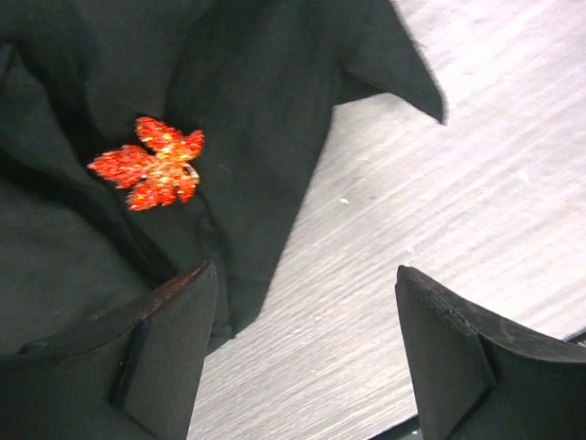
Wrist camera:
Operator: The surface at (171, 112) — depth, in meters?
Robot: 0.183 meters
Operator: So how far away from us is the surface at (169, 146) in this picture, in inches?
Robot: 7.1 inches
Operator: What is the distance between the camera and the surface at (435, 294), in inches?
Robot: 4.1 inches
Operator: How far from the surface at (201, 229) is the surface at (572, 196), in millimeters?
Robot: 200 millimeters
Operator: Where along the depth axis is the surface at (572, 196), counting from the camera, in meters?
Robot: 0.215 meters
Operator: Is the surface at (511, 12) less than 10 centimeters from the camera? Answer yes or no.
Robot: no
